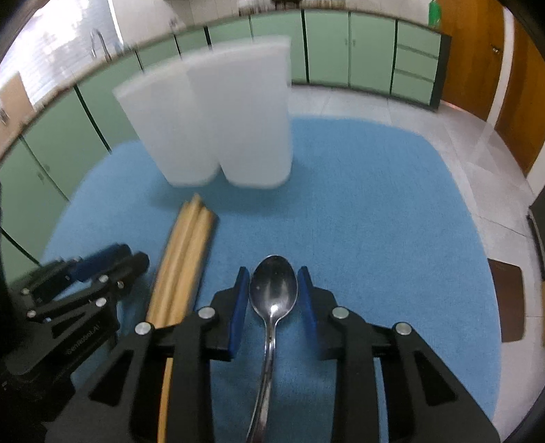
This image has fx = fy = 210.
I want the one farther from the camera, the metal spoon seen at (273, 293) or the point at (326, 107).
The point at (326, 107), it's more distant.
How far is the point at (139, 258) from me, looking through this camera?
Approximately 14.2 cm.
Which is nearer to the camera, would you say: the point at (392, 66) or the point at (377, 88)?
The point at (392, 66) is in front.
